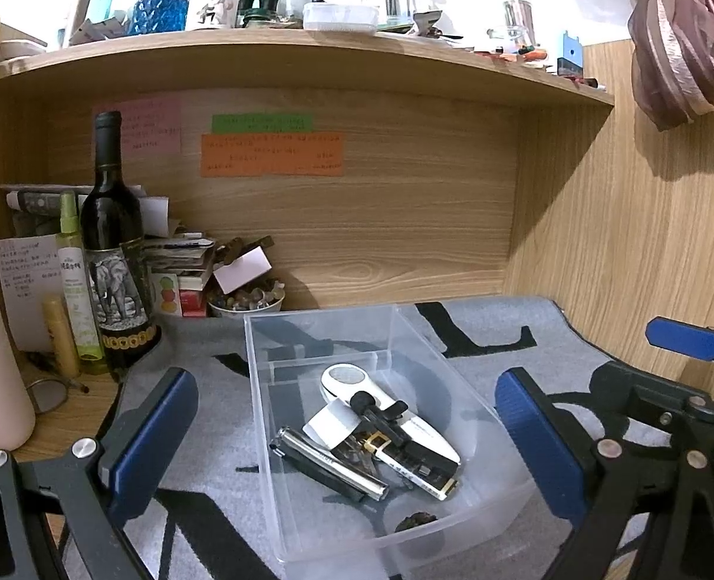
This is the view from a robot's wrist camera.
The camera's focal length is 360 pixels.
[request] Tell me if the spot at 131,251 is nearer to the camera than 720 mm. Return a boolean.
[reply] true
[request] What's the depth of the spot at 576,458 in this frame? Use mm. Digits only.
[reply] 65
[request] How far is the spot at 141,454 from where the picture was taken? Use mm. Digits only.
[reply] 68
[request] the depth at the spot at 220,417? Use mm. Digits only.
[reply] 306
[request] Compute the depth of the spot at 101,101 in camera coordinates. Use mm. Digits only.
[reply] 370
